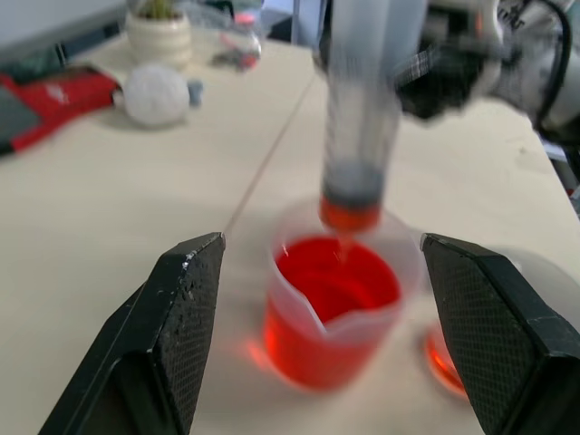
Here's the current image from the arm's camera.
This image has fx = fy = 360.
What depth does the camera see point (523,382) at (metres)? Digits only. 0.060
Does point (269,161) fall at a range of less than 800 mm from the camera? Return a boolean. True
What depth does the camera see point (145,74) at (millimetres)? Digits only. 423
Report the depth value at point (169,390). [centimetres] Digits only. 6.2
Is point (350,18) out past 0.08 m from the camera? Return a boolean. True
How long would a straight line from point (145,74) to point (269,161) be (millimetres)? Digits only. 179
